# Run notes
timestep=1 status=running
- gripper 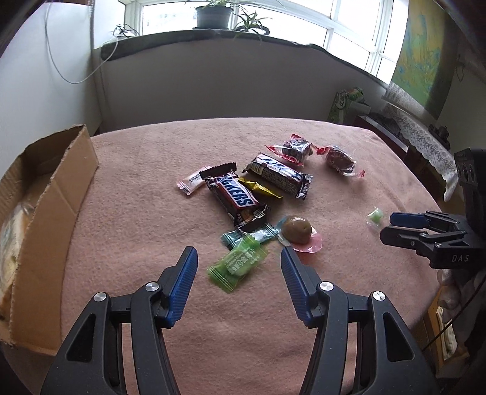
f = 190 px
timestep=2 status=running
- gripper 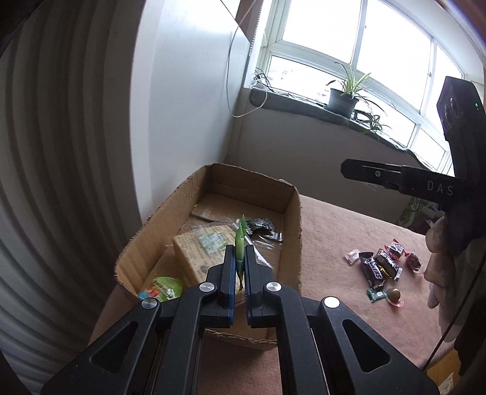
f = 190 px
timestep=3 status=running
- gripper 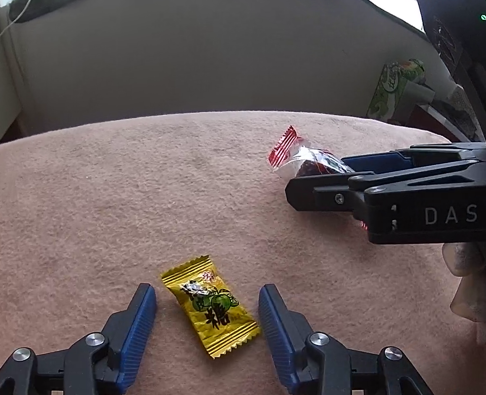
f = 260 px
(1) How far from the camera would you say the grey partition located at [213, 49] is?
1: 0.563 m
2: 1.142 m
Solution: 1
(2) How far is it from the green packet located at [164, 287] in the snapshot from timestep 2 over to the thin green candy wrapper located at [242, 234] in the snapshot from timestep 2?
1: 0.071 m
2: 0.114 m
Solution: 2
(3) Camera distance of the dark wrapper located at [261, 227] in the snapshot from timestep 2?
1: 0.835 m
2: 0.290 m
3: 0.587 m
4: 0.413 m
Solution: 2
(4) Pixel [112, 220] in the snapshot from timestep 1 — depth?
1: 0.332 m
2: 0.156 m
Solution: 2
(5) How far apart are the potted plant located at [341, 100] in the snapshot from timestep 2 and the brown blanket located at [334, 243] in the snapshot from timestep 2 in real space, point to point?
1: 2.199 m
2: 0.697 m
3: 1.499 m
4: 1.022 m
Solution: 2
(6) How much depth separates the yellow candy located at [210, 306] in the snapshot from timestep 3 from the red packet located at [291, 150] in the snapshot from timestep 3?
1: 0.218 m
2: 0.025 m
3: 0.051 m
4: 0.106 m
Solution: 3
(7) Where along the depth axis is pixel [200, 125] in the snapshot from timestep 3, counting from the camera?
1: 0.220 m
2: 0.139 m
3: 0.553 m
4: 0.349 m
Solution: 1
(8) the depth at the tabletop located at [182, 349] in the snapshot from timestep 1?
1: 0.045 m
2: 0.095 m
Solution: 2
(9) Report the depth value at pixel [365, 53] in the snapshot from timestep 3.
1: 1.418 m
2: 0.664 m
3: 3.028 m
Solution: 2
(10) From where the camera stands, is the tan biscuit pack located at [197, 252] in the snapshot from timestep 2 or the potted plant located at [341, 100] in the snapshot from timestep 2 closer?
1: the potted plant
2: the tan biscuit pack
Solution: 2
